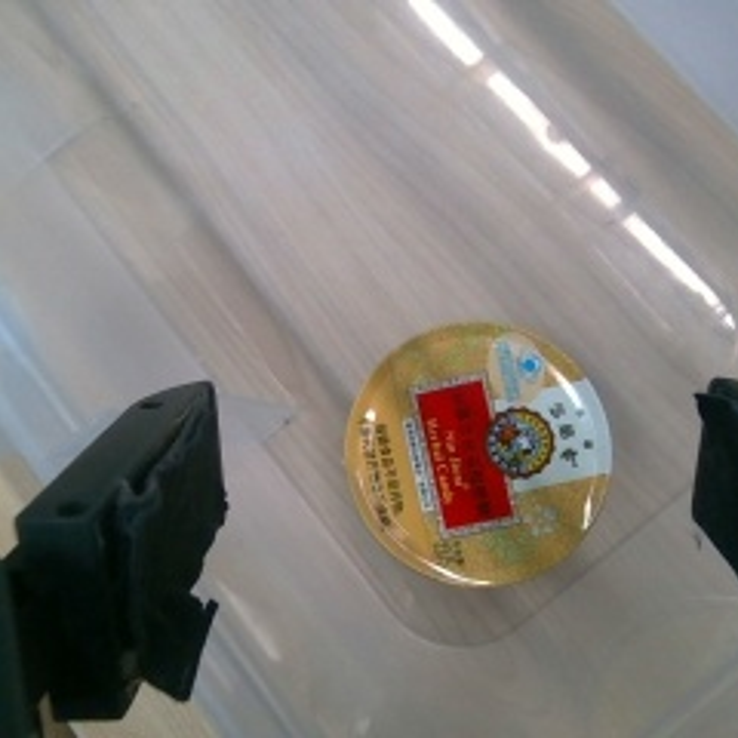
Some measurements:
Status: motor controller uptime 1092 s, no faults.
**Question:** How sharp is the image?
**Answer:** Somewhat soft and low resolution

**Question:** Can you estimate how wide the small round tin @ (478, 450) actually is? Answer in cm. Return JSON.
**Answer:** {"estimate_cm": 6.8}

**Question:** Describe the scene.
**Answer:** A round gold tin with a red label and a colourful emblem lies in a clear plastic container. A pale wood-grain surface shows through the plastic, with bright reflections along one edge. Two dark gripper fingers are at the left and right.

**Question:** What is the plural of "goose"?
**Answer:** Geese

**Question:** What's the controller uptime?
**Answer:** 1092 s

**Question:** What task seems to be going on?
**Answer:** The gripper seems to be reaching for an object in a clear plastic container.

